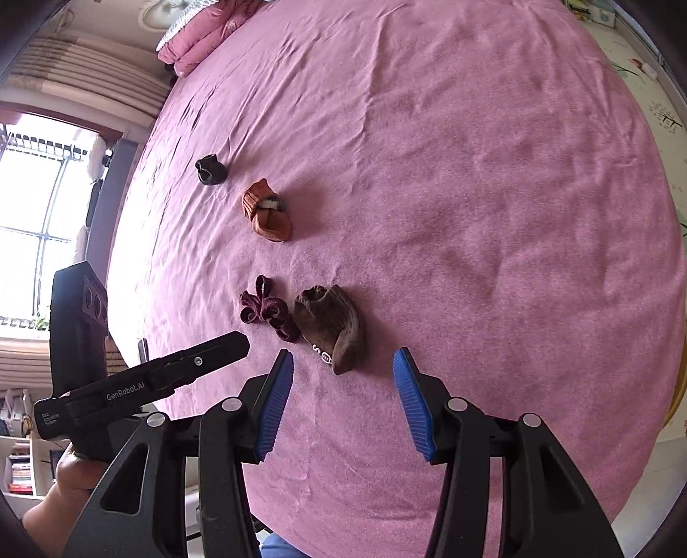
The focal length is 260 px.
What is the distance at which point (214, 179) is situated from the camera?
0.400m

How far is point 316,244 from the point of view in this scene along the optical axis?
0.284 m

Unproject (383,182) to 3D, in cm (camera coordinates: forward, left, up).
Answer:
(24.9, -4.2, 10.7)

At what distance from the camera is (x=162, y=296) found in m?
0.515

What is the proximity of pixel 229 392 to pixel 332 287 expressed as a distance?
0.797 feet

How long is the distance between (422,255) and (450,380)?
110 mm

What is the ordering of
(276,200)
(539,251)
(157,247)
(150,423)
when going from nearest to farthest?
(150,423)
(539,251)
(276,200)
(157,247)

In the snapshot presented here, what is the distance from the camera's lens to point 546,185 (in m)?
0.165

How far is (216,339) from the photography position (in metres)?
0.151

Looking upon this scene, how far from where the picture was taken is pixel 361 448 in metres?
0.223

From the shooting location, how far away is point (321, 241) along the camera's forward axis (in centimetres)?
28.1

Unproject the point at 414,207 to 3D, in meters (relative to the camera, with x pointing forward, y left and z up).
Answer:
(0.228, -0.066, 0.075)

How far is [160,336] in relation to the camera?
509 mm

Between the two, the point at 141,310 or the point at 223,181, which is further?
the point at 141,310

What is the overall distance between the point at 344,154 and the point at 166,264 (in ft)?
1.596

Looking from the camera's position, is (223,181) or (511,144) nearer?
(511,144)

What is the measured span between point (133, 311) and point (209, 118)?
64.7 cm
